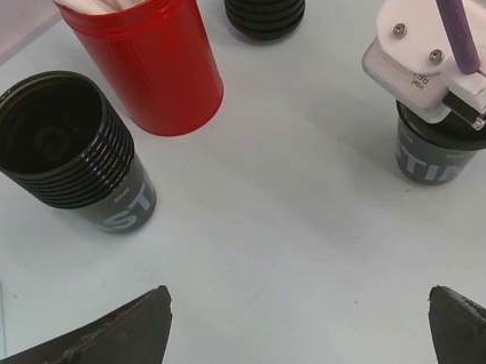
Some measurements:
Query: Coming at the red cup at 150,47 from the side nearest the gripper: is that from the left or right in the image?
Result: Right
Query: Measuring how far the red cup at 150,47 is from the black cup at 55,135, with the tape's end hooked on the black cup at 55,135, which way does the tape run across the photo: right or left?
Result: Right
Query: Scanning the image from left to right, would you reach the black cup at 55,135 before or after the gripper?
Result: Before
